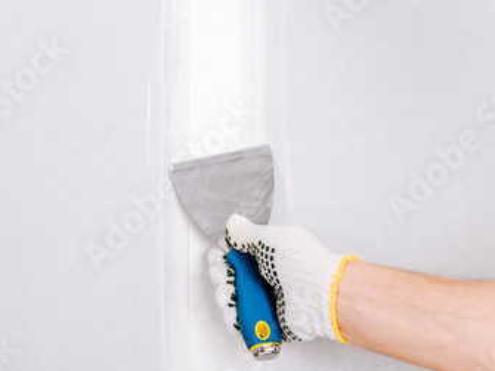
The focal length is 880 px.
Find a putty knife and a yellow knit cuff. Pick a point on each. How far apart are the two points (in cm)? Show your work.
Putty knife: pixel (212, 215), depth: about 93.2 cm
Yellow knit cuff: pixel (334, 297), depth: about 80.5 cm
Gap across the image: about 13.0 cm
Depth gap = 93.2 - 80.5 = 12.7 cm
Distance = sqrt(gap across the image^2 + depth gap^2) = sqrt(13.0^2 + 12.7^2) = 18.2 cm
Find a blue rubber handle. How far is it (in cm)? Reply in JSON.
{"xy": [254, 302], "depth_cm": 88.1}
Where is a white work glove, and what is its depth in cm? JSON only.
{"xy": [285, 275], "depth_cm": 84.7}
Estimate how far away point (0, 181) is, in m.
0.891
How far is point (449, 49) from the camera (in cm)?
95.9
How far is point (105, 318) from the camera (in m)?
0.921
